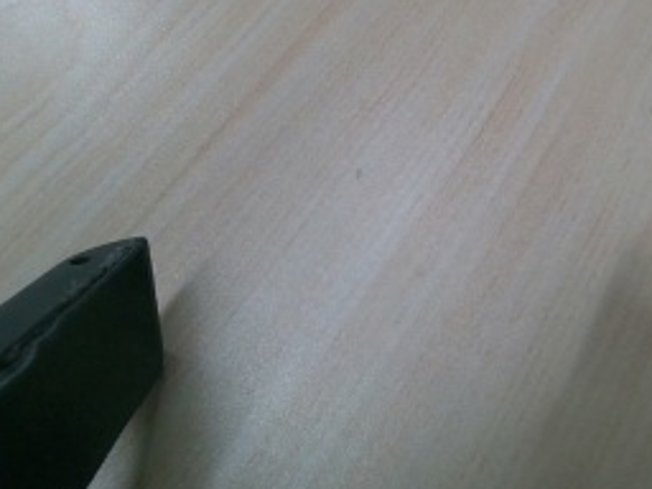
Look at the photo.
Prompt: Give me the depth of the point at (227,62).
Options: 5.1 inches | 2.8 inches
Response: 5.1 inches

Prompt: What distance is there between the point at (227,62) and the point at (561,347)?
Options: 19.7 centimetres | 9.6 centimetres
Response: 9.6 centimetres

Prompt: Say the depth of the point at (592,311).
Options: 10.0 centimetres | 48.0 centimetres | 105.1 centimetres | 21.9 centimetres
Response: 10.0 centimetres

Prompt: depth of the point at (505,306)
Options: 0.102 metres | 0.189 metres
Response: 0.102 metres

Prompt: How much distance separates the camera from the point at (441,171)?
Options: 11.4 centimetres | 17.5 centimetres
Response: 11.4 centimetres

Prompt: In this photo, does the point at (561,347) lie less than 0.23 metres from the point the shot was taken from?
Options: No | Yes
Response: Yes

